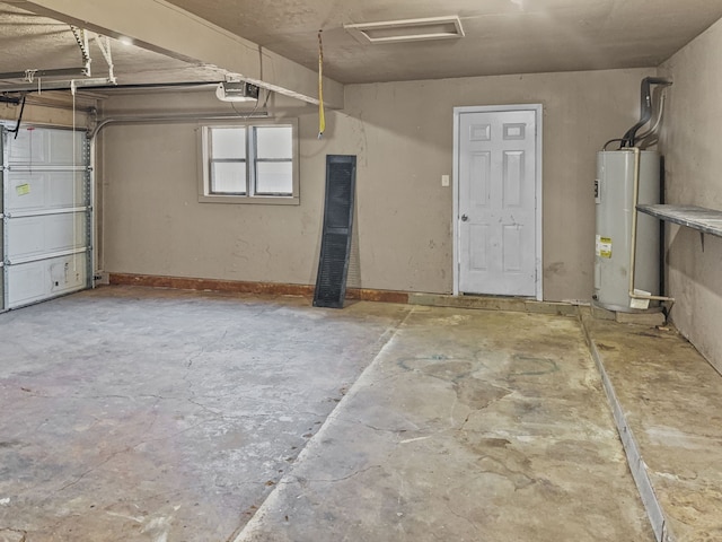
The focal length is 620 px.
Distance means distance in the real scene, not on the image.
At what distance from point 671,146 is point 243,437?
421 centimetres

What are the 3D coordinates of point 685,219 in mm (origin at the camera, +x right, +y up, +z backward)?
(1826, 289, -3502)

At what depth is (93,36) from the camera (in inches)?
159

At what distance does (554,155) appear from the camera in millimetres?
6152

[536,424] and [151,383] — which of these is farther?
[151,383]

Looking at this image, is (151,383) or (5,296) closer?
(151,383)

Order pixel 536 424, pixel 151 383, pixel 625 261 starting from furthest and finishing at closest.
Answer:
1. pixel 625 261
2. pixel 151 383
3. pixel 536 424

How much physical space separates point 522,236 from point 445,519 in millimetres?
4290

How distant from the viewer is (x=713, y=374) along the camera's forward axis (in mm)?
3881

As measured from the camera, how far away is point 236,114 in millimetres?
7141

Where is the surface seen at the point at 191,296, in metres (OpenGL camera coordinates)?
(-1.96, -0.29, -7.18)

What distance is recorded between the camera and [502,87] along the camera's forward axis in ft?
20.5

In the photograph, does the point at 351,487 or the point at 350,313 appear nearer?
the point at 351,487

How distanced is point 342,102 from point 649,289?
3.61 metres

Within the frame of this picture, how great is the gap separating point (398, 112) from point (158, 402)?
4112mm

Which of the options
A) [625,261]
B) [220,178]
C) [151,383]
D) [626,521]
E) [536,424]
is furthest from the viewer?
[220,178]

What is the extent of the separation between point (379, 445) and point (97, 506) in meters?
1.32

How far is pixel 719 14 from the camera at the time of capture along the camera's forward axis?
3887 mm

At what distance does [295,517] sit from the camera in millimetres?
2479

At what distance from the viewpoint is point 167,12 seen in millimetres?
3619

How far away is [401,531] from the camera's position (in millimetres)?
2379

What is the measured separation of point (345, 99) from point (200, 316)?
2.79 metres

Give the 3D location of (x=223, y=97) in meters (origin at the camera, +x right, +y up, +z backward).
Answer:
(-1.28, 1.62, -5.81)
